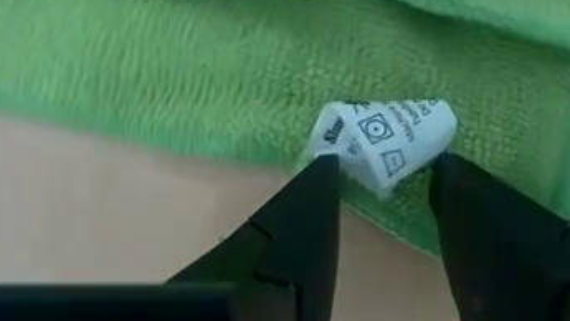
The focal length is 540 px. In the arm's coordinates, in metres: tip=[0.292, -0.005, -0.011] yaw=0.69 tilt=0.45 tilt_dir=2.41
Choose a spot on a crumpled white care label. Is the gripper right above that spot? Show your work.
Crumpled white care label: at (382, 138)
Spot straight below the gripper: (386, 187)
Gap right in the image ≈ -0.001 m
Gap up in the image ≈ 0.010 m
Image right, in the arm's axes = (cos(yaw), sin(yaw)) = (cos(0.69), sin(0.69)) = (0.771, 0.637)
Image up, in the arm's axes = (-sin(yaw), cos(yaw)) = (-0.637, 0.771)
Move = gap right · image right + gap up · image up = -0.001 · (0.771, 0.637) + 0.010 · (-0.637, 0.771) = (-0.007, 0.007) m
New position = tip + move = (0.292, -0.005) + (-0.007, 0.007) = (0.285, 0.002) m
Length of the move = √((-0.007)² + 0.007²) = 0.010 m
Lined up (within 0.02 m)? 0.010 < 0.02, so yes
